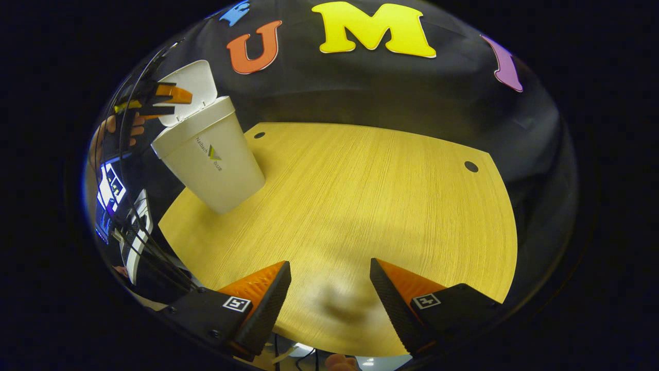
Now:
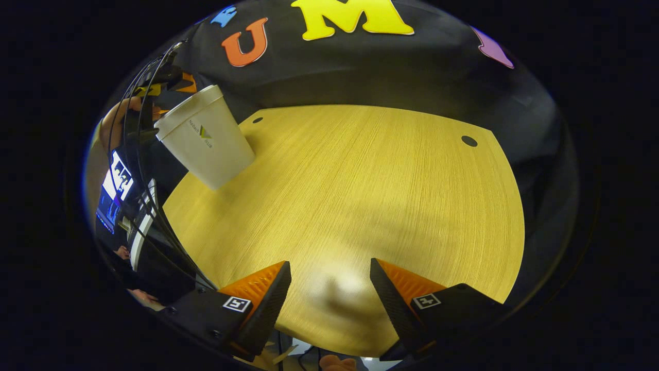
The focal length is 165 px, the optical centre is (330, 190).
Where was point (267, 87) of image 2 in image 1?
[271, 100]
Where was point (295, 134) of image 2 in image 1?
[306, 156]
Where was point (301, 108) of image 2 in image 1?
[306, 125]
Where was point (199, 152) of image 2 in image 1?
[206, 174]
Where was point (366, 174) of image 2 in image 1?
[387, 204]
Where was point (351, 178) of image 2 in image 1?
[374, 208]
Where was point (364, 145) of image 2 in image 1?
[380, 172]
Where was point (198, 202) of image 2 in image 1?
[202, 226]
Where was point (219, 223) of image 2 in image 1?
[233, 253]
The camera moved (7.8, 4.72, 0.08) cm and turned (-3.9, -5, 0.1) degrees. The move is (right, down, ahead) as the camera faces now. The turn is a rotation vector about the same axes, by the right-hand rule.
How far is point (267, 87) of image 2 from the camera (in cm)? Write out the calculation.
In image 1: (271, 100)
Lens distortion: too large to triangulate
Depth by eye ≈ 55.8 cm
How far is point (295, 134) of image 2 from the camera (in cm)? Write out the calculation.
In image 1: (306, 156)
Lens distortion: too large to triangulate
Depth by eye ≈ 48.0 cm
